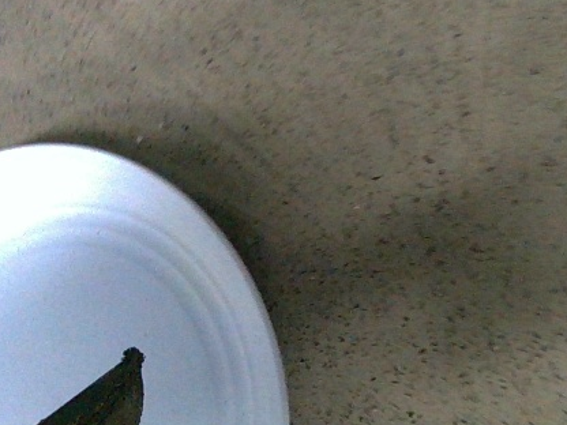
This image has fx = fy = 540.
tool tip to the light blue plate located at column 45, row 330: 17.4 cm
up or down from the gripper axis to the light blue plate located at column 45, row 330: down
